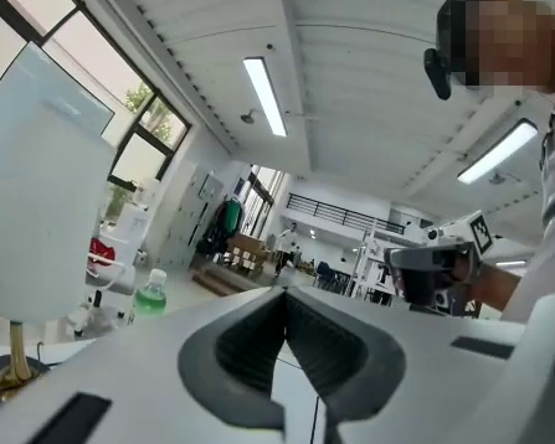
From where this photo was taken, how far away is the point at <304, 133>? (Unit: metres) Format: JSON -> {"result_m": 2.45}
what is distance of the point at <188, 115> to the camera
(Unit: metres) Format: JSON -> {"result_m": 2.79}
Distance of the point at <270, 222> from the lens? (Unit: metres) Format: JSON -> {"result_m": 5.04}
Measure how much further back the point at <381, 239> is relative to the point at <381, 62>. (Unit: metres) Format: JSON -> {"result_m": 1.77}
